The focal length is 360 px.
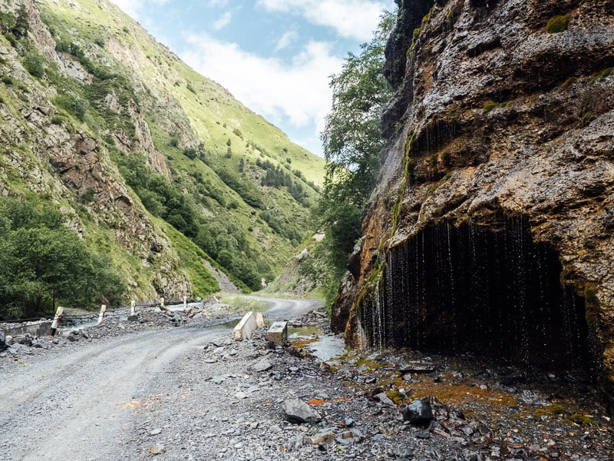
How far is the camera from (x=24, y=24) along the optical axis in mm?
56806

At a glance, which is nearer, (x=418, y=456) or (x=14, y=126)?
(x=418, y=456)

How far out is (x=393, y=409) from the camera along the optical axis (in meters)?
7.38

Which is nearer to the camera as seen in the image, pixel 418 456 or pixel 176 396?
pixel 418 456

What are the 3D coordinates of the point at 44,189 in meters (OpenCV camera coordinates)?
(-23.61, -3.69, 32.87)

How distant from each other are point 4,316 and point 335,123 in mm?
22381

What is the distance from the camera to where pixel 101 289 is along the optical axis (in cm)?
2736

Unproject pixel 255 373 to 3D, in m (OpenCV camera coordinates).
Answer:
(-1.47, 4.13, 10.38)

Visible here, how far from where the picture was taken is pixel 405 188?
41.3 ft

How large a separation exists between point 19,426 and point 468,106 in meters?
13.2

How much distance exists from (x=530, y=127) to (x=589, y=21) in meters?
2.90

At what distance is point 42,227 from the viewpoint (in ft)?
75.8

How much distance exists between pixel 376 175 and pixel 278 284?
4890cm

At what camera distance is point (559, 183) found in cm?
757

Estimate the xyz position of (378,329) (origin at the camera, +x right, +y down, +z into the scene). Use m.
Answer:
(2.77, 3.79, 13.59)

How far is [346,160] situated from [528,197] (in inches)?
735

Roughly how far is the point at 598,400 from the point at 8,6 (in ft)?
261

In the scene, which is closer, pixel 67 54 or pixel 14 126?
pixel 14 126

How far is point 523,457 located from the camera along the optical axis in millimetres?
5456

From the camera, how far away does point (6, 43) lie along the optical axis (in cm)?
4497

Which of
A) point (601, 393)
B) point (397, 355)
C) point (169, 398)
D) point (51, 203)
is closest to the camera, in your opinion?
point (601, 393)

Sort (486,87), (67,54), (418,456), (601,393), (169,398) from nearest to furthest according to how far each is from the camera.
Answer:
1. (418,456)
2. (601,393)
3. (169,398)
4. (486,87)
5. (67,54)

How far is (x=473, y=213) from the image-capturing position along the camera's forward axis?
8.99 meters
